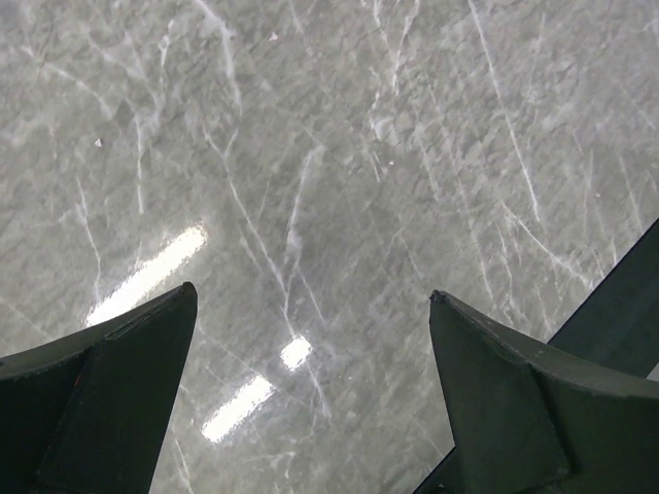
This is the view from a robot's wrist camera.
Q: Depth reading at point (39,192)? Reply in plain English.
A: That's 32.1 cm.
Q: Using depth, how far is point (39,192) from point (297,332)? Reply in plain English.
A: Estimated: 24.2 cm.
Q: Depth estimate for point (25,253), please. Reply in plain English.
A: Estimated at 31.8 cm.
